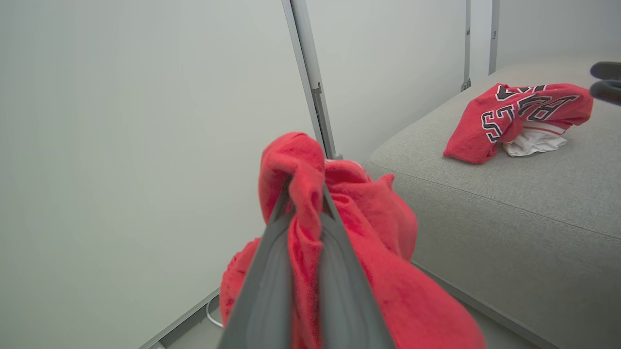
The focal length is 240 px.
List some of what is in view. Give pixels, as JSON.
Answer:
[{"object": "fabric", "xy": [311, 193]}]

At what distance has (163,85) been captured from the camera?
49.7 centimetres

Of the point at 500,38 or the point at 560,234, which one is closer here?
the point at 560,234

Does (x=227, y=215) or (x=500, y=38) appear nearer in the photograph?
(x=227, y=215)

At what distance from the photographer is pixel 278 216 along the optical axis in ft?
0.269

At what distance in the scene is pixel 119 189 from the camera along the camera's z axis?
48.8 centimetres

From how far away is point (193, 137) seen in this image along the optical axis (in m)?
0.557

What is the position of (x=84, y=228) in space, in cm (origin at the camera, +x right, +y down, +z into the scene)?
(-46.0, 12.7, 46.3)

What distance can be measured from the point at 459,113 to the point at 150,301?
91.9 centimetres

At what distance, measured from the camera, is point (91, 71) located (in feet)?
1.375

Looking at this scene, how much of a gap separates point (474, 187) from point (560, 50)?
1.126 m

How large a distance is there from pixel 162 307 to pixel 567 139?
953 mm

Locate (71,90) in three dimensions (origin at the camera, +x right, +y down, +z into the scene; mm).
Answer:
(-432, -137, 408)

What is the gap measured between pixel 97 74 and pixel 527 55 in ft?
5.287

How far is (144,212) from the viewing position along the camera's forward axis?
1.731 feet

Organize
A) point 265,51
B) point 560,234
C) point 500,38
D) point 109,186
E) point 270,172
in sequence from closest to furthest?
1. point 270,172
2. point 560,234
3. point 109,186
4. point 265,51
5. point 500,38

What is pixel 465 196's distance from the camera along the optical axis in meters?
0.402

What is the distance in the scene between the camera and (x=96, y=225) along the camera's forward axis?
47.5cm
